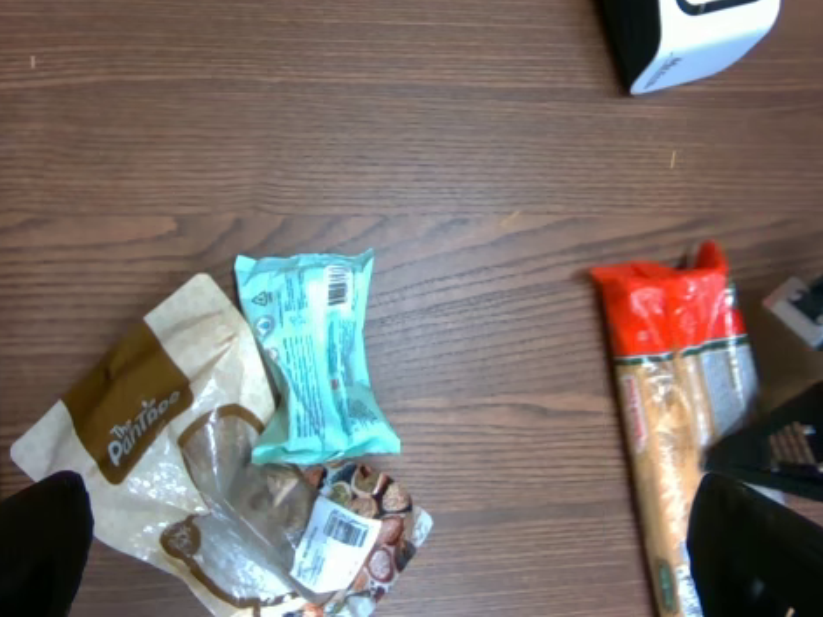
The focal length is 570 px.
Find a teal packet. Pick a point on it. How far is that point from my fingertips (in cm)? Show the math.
Where the fingertips would meet: at (377, 505), depth ≈ 9.5 cm
Teal packet: at (303, 292), depth ≈ 33.7 cm
Forward = object depth - fingertip depth = 33.7 - 9.5 = 24.2 cm
Right of the fingertips ≈ -4.6 cm
Down from the fingertips ≈ -4.1 cm
Total distance = sqrt(forward^2 + right^2 + down^2) = sqrt(24.2^2 + (-4.6)^2 + (-4.1)^2) = 25.0 cm
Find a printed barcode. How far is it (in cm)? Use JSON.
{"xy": [346, 532], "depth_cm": 30.9}
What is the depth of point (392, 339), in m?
0.37
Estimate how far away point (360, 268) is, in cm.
35.3
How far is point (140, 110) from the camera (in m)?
0.35
